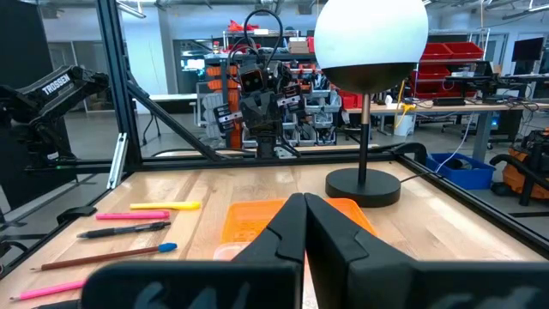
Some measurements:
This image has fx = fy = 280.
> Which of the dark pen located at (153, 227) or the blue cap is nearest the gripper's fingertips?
The blue cap
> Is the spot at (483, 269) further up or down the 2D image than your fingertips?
Down
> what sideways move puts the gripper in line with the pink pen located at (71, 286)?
0.261 metres left
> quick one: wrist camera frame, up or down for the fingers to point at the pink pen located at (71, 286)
Down
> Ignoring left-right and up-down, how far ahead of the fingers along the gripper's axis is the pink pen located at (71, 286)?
0.163 metres
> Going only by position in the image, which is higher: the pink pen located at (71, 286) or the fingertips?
The fingertips
